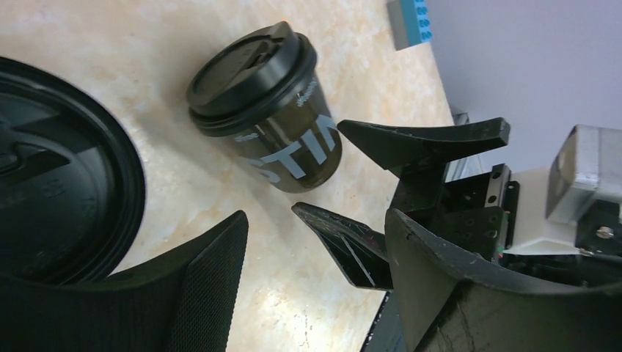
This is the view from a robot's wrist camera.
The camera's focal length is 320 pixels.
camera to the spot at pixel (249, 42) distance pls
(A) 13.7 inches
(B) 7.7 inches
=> B
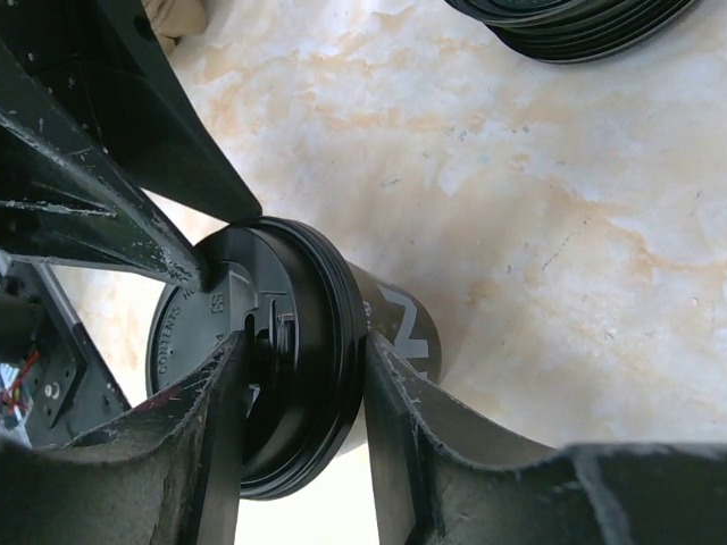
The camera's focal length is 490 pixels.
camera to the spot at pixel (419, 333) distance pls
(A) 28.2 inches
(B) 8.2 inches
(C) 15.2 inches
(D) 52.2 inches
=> B
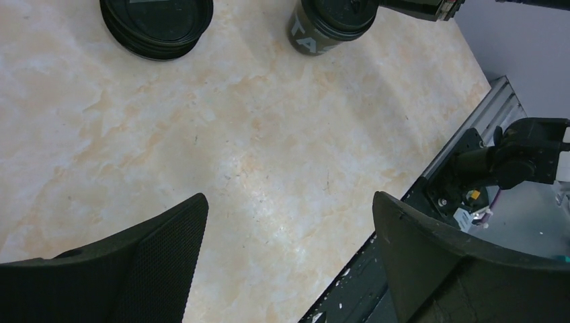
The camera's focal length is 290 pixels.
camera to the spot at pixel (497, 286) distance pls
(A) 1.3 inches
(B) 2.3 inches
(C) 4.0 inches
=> B
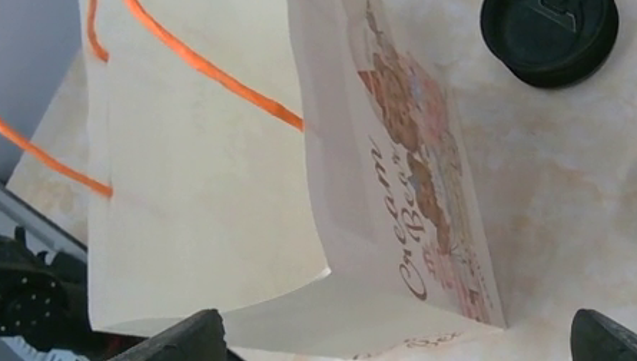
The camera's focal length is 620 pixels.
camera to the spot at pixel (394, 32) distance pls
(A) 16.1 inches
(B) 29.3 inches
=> A
